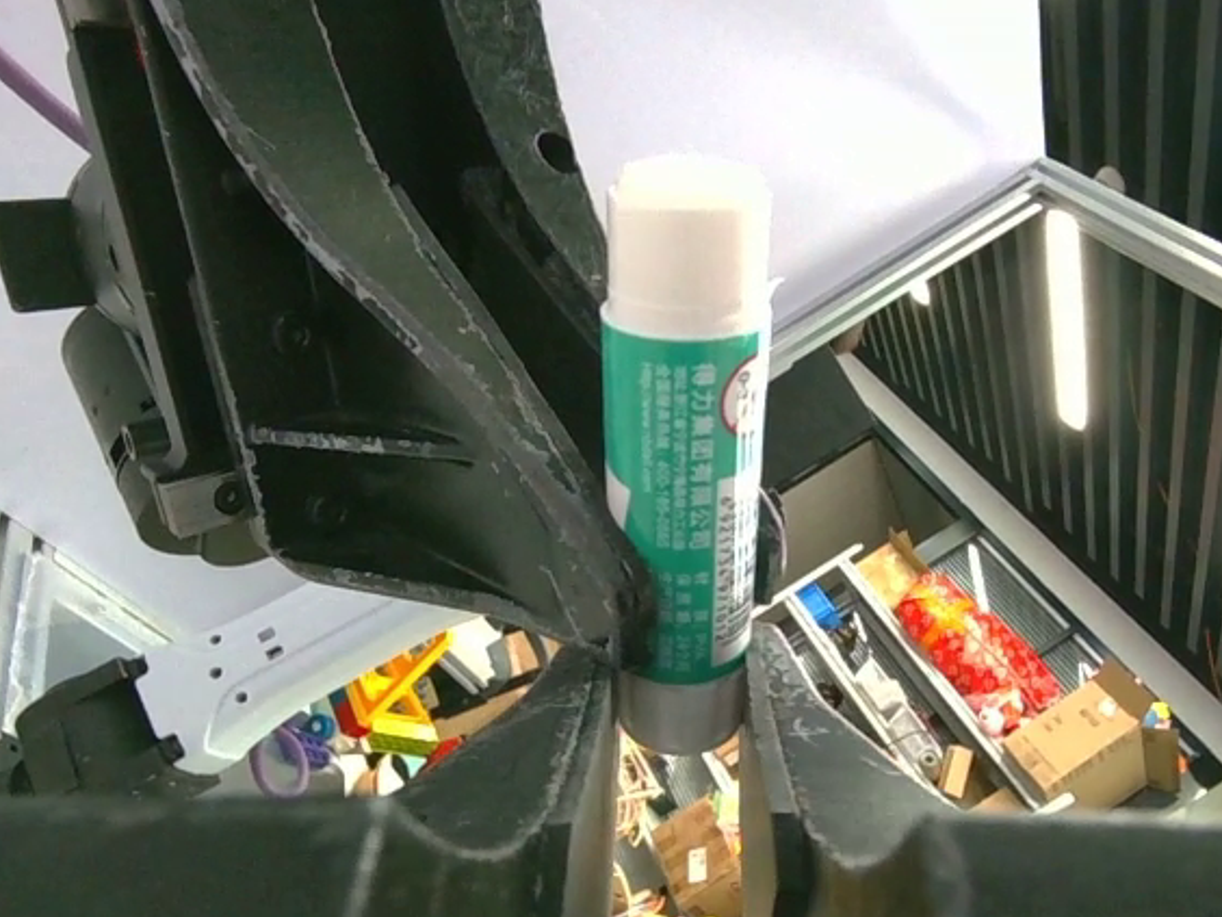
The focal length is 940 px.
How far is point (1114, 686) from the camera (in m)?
3.76
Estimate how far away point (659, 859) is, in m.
3.88
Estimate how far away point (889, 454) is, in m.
4.82
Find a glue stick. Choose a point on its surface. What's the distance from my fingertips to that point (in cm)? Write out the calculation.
Where the fingertips would meet: pixel (677, 639), depth ~ 14.9 cm
Glue stick: pixel (690, 202), depth ~ 9.6 cm
Forward = object depth - fingertip depth = 9.6 - 14.9 = -5.3 cm
Right of the fingertips ~ 0.2 cm
Down from the fingertips ~ -5.2 cm
Distance = sqrt(forward**2 + right**2 + down**2) = sqrt((-5.3)**2 + 0.2**2 + (-5.2)**2) = 7.4 cm
